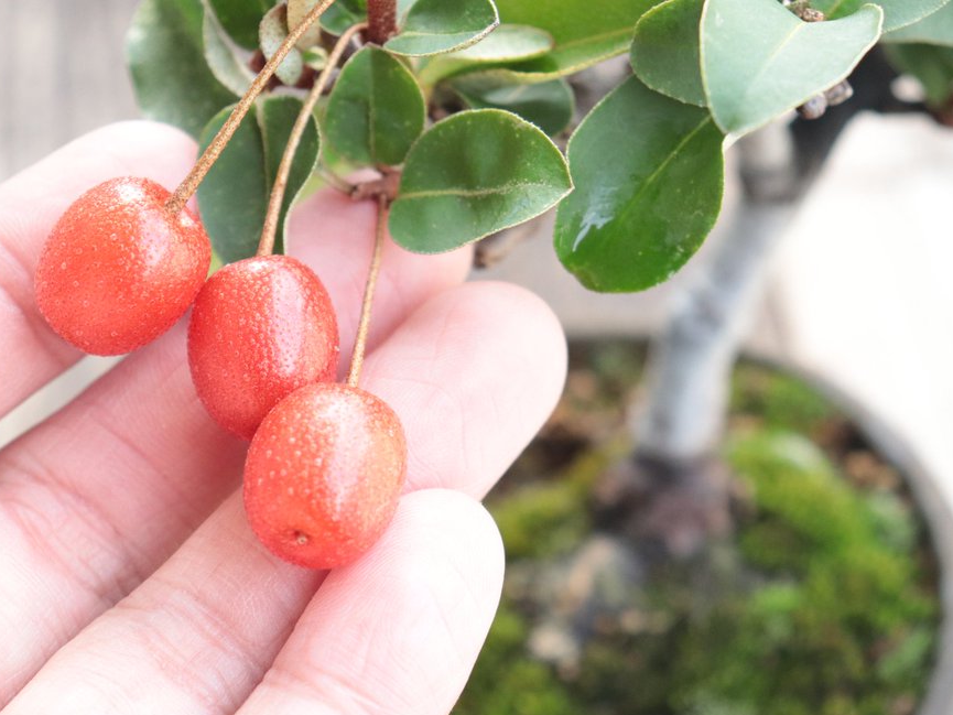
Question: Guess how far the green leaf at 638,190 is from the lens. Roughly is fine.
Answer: Roughly 187 millimeters from the viewpoint.

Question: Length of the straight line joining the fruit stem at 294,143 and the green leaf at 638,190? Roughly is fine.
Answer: Approximately 36 millimeters.

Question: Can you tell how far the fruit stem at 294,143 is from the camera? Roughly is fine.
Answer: It's roughly 191 millimeters from the lens.

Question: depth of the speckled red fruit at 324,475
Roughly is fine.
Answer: Estimated at 179 millimeters.

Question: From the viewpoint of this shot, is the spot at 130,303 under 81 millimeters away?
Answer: no

